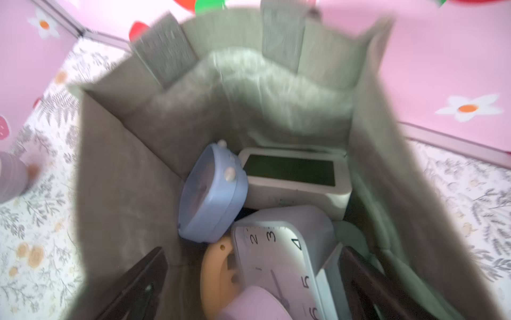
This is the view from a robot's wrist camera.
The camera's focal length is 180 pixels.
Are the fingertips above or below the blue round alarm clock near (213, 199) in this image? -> Below.
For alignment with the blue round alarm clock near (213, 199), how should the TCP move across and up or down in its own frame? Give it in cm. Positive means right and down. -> -4.0, 2.6
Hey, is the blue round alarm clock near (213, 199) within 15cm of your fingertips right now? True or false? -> True.
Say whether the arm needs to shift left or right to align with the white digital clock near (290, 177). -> right
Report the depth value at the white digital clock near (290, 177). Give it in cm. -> 20.0
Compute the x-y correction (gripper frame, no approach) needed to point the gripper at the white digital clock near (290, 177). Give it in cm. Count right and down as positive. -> 4.1, 2.1
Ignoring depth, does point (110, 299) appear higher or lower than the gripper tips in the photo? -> Lower.
